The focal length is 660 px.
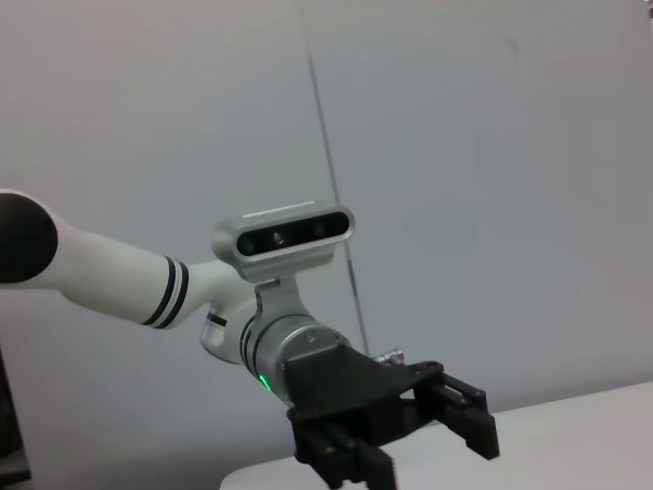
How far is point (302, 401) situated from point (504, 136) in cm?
51.7

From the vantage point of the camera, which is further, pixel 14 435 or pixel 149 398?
pixel 14 435

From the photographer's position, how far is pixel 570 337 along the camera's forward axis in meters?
0.827

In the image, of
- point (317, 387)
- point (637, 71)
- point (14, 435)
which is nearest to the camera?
point (317, 387)

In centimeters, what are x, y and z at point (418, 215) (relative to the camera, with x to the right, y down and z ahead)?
(11.2, -3.5, 80.5)

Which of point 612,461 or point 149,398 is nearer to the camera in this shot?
point 612,461

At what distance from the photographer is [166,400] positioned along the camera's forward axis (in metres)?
0.814

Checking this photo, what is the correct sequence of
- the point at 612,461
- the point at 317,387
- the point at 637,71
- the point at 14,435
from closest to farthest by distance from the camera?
the point at 317,387 → the point at 612,461 → the point at 637,71 → the point at 14,435

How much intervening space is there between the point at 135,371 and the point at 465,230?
0.435 metres

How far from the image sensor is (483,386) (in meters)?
0.831

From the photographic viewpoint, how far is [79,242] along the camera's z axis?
0.468 metres

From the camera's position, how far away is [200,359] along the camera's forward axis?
0.810m

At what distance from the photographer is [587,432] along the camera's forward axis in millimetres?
713

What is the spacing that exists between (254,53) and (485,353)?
0.458 meters

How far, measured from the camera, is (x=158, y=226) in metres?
0.796

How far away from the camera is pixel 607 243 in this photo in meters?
0.815

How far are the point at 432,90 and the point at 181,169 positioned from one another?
0.312m

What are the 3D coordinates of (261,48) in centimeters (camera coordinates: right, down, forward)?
(-7.5, -22.7, 77.6)

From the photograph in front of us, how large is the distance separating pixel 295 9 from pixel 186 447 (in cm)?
53.9

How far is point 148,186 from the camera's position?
79.0cm

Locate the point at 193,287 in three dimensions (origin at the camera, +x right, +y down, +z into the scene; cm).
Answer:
(-10.5, 3.4, 53.0)

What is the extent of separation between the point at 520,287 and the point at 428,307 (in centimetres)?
11.7

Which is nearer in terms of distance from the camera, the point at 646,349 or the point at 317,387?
the point at 317,387
